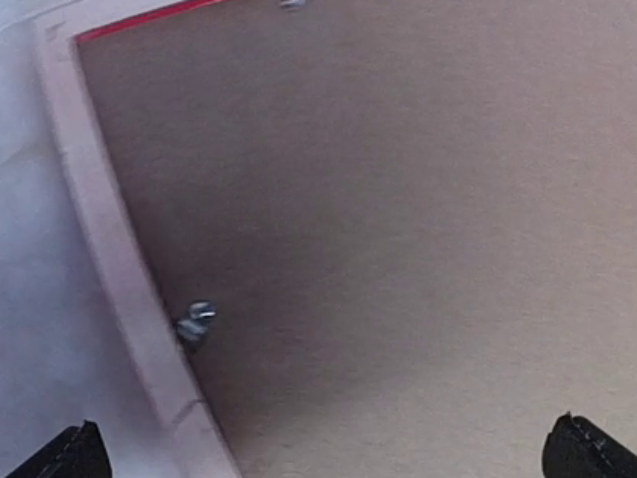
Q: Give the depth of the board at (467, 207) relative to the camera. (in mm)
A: 223
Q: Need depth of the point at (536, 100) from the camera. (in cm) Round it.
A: 24
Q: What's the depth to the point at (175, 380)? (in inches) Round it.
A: 7
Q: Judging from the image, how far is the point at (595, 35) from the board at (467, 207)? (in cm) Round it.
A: 15
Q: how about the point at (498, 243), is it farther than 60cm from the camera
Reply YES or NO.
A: NO.
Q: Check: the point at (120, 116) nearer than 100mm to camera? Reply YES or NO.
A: NO.
